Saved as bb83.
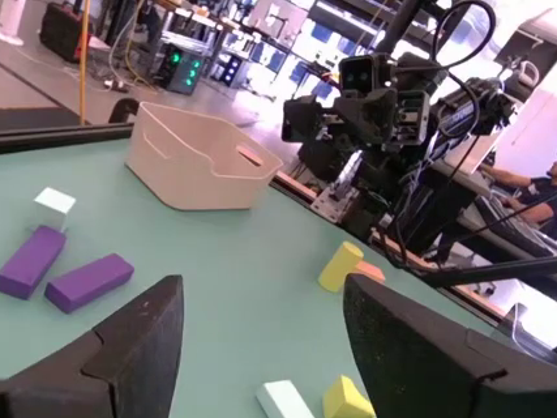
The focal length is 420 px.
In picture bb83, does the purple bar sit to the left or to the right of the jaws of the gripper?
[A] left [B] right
A

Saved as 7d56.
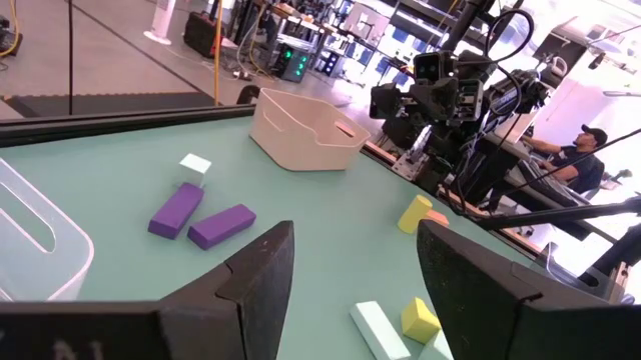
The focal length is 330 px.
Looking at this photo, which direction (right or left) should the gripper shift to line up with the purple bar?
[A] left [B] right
A

